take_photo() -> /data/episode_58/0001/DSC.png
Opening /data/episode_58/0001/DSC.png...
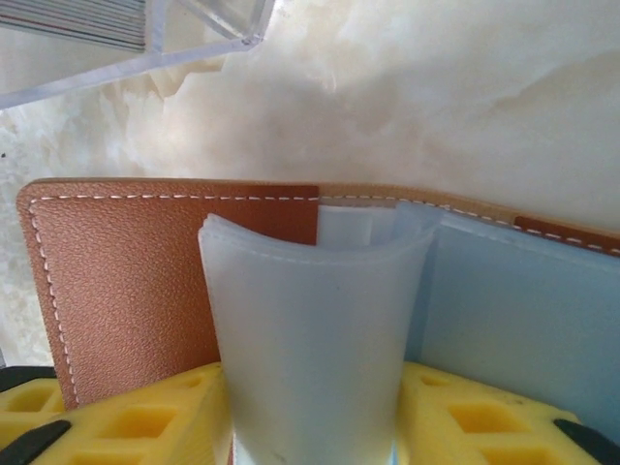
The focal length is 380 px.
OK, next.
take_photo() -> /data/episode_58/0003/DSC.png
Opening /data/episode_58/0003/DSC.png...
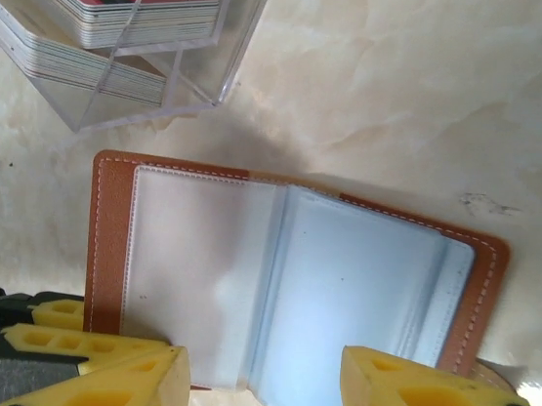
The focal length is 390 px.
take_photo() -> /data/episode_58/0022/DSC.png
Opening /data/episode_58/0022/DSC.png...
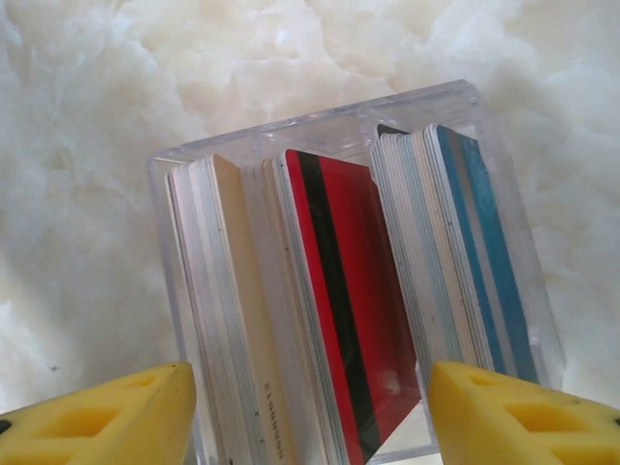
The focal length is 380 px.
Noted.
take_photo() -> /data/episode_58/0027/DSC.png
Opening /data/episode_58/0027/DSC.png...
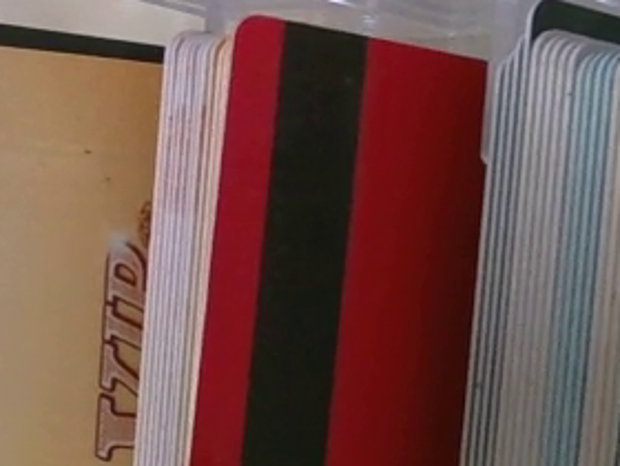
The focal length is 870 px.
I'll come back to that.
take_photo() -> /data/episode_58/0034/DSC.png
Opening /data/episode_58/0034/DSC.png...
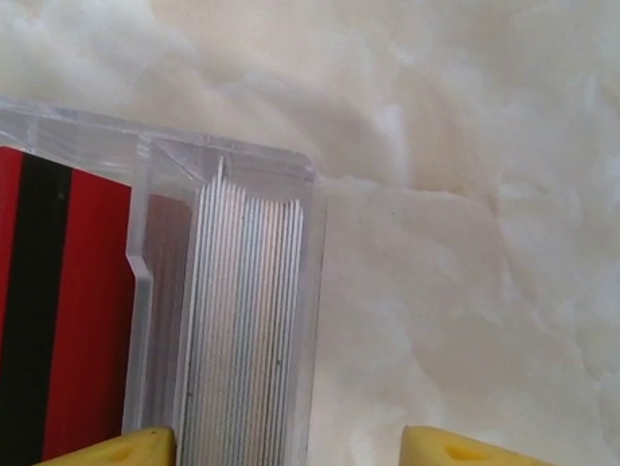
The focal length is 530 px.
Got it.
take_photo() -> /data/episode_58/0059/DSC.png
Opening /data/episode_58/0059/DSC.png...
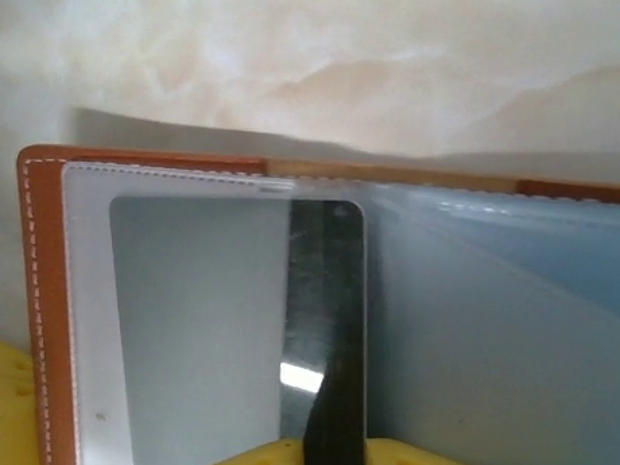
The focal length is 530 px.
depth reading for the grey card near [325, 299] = 8.6 centimeters
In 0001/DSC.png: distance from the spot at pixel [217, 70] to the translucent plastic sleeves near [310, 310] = 8.5 centimeters
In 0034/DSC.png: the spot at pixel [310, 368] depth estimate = 15.3 centimeters
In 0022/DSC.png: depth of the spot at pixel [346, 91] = 16.8 centimeters
